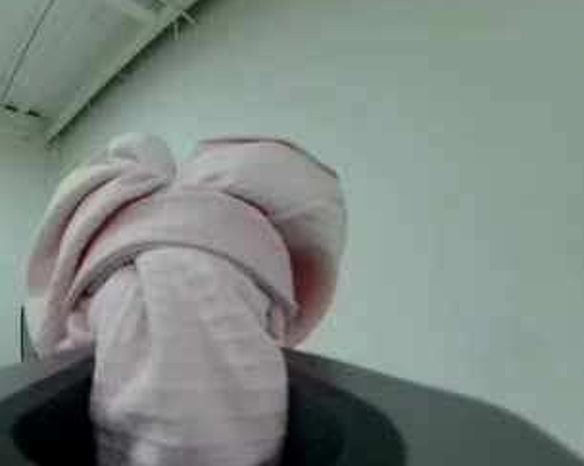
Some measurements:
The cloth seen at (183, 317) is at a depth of 85 millimetres.
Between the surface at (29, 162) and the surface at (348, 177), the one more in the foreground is the surface at (348, 177).
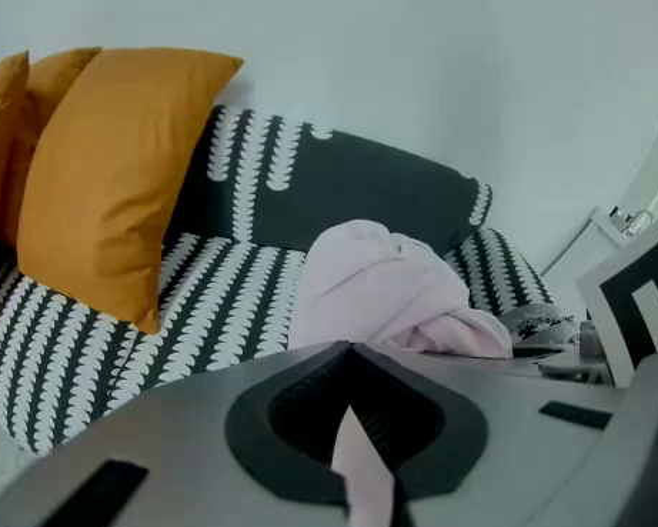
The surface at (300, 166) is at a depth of 422 millimetres.
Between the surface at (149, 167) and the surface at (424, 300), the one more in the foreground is the surface at (424, 300).
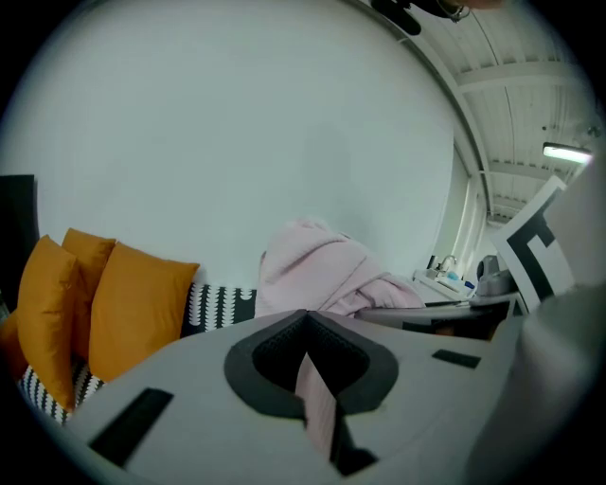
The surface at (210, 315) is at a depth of 470 millimetres.
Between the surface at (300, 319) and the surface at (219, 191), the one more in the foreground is the surface at (300, 319).
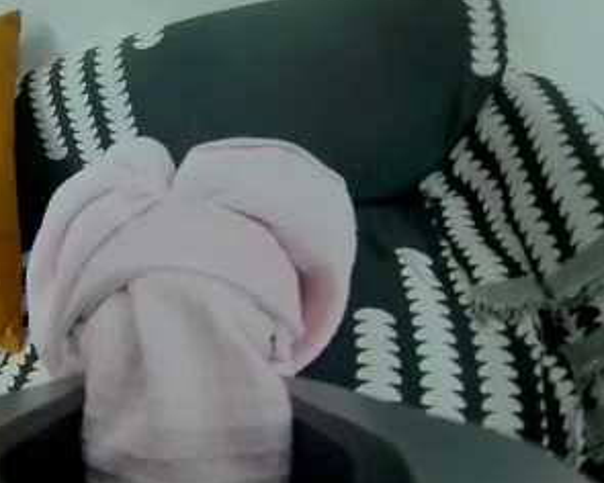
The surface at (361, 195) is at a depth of 499 millimetres.
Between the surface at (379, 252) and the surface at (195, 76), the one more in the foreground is the surface at (195, 76).
